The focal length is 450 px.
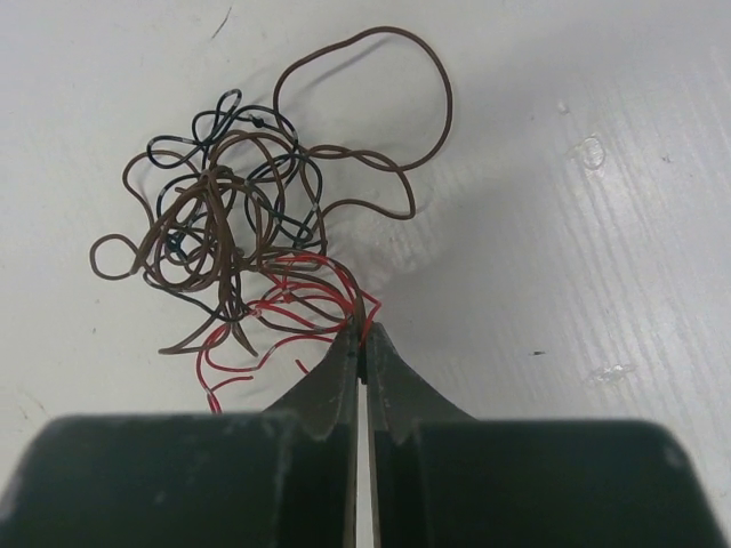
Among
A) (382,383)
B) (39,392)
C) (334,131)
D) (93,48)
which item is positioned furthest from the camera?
(39,392)

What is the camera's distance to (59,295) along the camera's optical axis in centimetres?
23.0

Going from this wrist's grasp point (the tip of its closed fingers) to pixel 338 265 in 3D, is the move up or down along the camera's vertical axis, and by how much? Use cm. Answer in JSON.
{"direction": "up", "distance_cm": 2.3}

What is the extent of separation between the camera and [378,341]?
123 mm

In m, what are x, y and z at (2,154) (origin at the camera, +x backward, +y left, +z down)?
(-0.223, 0.184, -0.064)

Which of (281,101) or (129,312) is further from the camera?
(129,312)

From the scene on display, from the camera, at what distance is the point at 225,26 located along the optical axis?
173mm

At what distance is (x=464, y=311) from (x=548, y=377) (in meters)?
0.039

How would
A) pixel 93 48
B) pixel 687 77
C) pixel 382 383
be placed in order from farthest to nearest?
pixel 93 48, pixel 687 77, pixel 382 383

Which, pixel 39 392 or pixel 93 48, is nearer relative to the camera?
pixel 93 48

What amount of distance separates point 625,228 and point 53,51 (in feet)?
0.821

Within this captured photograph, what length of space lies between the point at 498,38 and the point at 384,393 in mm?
123

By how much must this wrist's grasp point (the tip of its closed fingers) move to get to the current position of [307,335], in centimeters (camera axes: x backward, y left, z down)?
(-3.7, 2.3, 0.5)

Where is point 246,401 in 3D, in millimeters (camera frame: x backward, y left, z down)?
(-206, 56, 56)

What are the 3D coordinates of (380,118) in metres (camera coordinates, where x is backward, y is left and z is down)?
(-0.162, -0.005, -0.059)

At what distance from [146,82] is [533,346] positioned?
19.1 centimetres

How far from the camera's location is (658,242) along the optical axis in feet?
0.467

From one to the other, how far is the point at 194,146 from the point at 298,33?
0.064 meters

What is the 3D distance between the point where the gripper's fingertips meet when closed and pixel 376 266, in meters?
0.034

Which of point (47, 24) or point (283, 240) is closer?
point (283, 240)

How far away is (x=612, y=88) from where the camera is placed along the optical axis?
0.138 meters

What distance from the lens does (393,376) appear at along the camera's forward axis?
0.097 m

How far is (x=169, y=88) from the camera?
18.6cm

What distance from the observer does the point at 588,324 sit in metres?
0.154

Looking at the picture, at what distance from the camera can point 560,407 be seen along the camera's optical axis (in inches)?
6.40

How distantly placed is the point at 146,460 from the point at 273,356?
166 mm

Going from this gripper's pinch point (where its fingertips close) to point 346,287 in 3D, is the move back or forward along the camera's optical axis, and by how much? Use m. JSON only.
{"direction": "forward", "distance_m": 0.024}
